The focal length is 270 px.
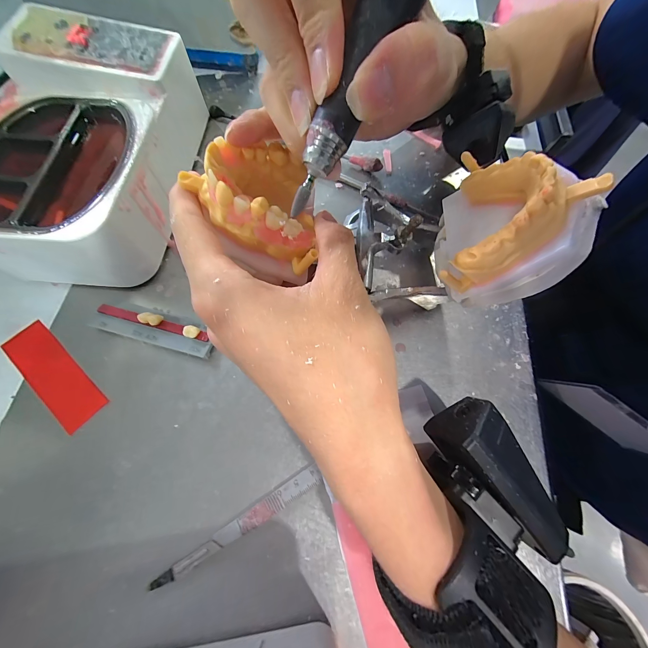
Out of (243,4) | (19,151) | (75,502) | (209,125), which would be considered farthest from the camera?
(209,125)

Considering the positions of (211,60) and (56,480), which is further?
(211,60)

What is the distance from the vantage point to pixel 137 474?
0.154 meters

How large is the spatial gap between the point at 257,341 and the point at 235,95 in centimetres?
30.1

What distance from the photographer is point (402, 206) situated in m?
0.219

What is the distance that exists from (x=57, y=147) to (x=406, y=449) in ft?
0.851

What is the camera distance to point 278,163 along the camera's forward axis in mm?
141

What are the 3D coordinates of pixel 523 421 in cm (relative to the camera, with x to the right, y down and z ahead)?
(12.5, 6.1, 17.1)

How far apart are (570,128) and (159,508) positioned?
0.656 m

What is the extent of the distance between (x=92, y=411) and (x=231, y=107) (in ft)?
0.932

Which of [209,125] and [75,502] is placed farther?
[209,125]

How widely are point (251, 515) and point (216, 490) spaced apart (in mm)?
24

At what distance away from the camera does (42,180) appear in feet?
0.537

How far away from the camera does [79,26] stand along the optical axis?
193 mm

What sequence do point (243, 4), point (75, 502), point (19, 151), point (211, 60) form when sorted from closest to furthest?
point (243, 4), point (75, 502), point (19, 151), point (211, 60)

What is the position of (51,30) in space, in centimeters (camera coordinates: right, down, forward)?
(-18.7, -20.1, 18.8)

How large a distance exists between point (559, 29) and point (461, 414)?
0.331 meters

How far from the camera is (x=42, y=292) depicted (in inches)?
7.55

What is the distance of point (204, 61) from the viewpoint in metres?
0.283

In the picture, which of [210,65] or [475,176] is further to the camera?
[210,65]

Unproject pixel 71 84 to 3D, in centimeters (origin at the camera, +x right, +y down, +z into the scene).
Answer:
(-17.5, -16.6, 19.0)

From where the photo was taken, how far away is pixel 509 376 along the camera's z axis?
181mm

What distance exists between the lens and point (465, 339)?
0.188 meters
